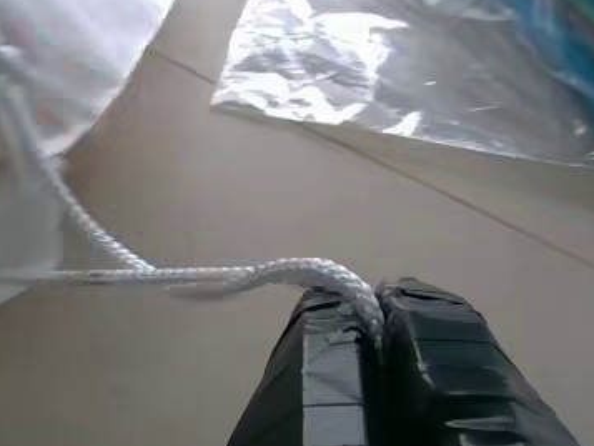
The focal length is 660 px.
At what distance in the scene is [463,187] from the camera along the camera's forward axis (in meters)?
0.263

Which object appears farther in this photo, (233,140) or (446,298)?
(233,140)

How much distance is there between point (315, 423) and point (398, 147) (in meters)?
0.217

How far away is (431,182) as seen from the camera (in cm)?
26.2

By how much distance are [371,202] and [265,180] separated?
0.135ft

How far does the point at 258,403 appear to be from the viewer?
0.222 feet

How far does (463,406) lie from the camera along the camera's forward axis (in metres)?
0.064

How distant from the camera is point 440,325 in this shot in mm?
75

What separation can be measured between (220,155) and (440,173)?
0.088m

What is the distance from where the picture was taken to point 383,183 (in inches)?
10.14

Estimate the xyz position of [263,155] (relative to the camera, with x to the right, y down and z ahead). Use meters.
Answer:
(-0.013, -0.026, 0.256)

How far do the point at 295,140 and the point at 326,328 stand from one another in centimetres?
19.4

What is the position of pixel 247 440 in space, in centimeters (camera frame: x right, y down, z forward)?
(-0.5, 2.1, 6.3)

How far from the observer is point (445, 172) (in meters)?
0.266

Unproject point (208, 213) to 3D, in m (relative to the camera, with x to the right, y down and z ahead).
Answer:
(-0.031, -0.003, 0.232)

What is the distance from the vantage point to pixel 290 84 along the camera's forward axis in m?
0.280

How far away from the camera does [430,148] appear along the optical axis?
0.270 meters

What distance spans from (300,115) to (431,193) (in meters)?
0.062
